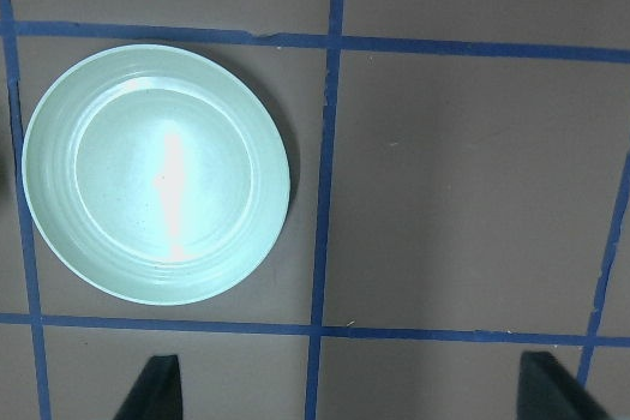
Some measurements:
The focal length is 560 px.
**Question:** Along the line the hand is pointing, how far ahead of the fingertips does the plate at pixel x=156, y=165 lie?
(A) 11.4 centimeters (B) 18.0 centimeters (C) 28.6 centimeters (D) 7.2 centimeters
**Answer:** (C) 28.6 centimeters

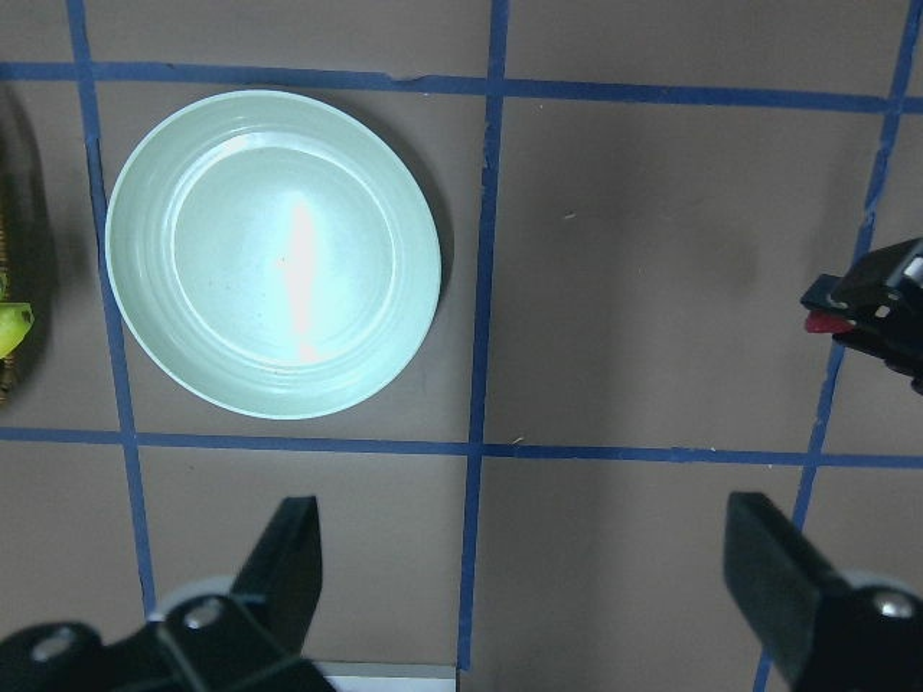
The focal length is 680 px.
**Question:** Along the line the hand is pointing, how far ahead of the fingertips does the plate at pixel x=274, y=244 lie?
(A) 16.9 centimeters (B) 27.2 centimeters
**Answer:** (B) 27.2 centimeters

